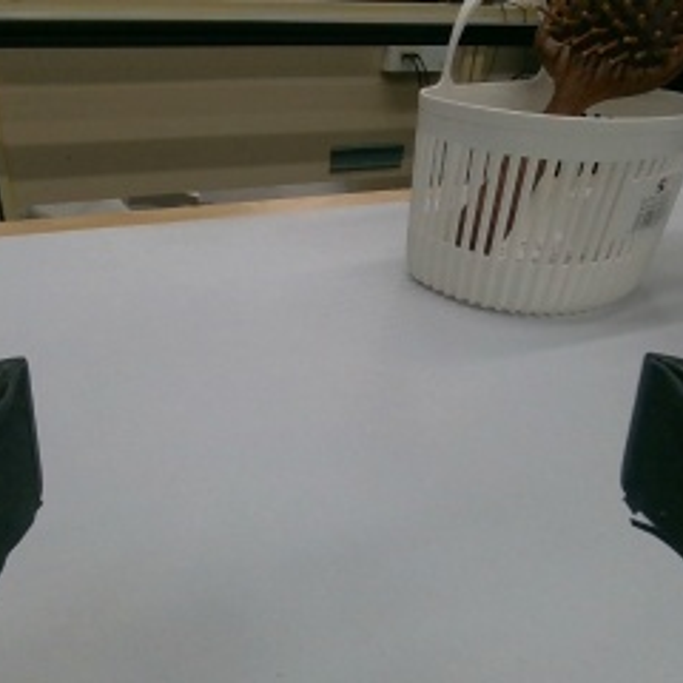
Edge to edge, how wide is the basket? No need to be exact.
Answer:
The basket: about 130 millimetres.
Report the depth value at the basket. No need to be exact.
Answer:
It's about 290 millimetres away.
